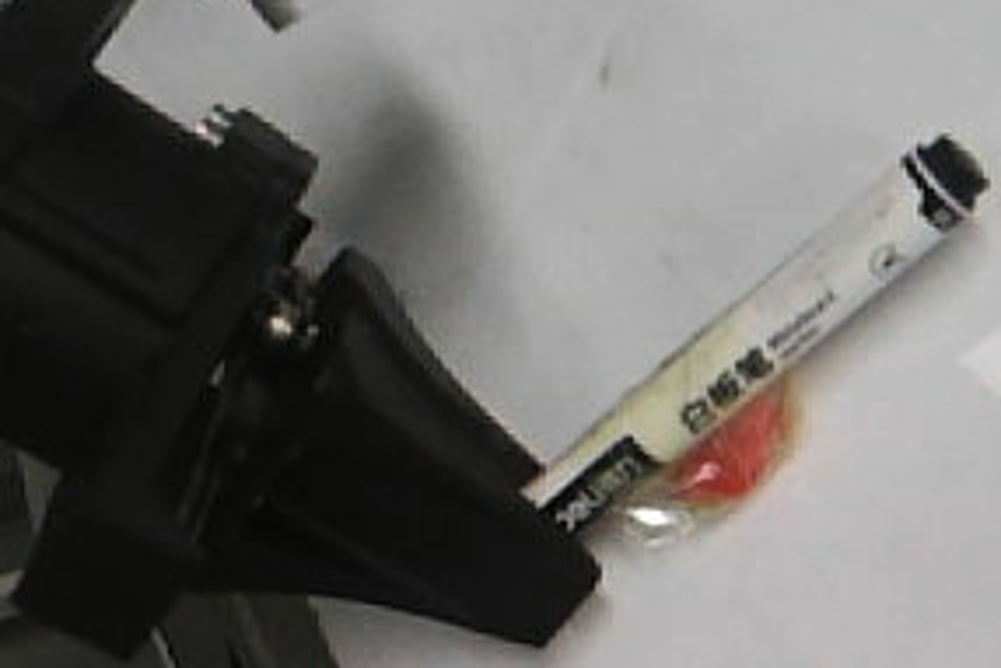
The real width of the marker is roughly 0.6 inches.
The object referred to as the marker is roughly 4.1 inches long.
